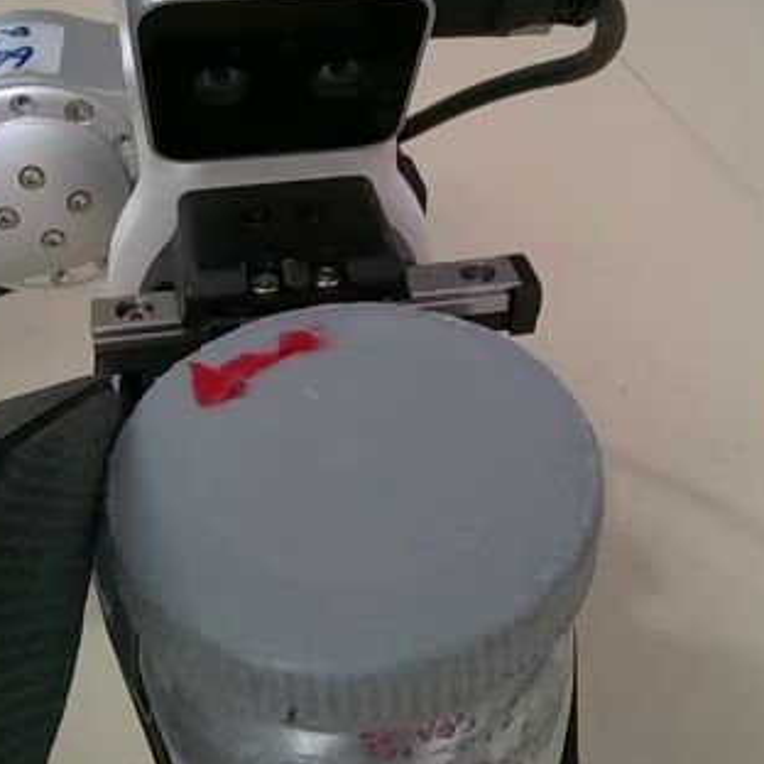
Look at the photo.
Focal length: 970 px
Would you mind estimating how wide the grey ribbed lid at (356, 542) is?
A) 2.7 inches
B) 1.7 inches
B)
